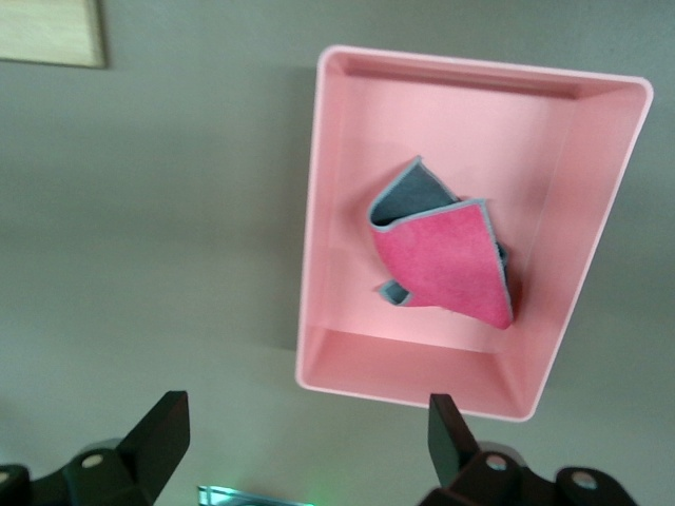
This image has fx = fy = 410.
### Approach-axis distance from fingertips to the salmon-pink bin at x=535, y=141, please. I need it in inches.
10.1

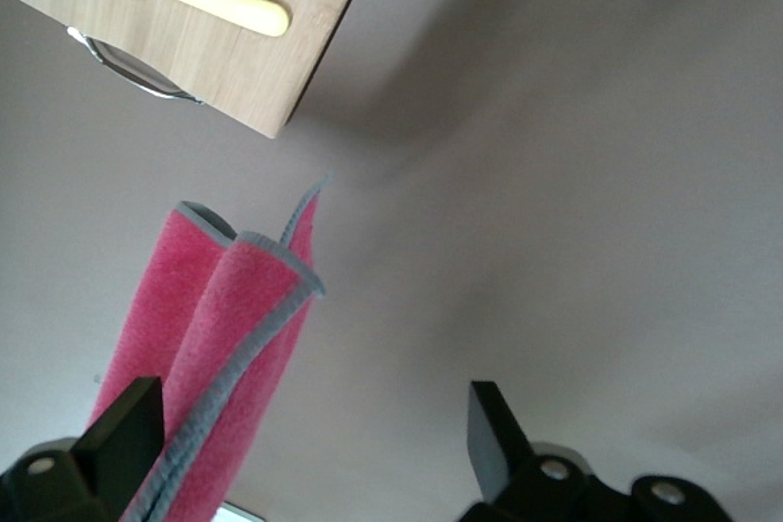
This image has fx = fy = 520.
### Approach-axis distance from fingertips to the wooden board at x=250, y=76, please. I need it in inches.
8.9

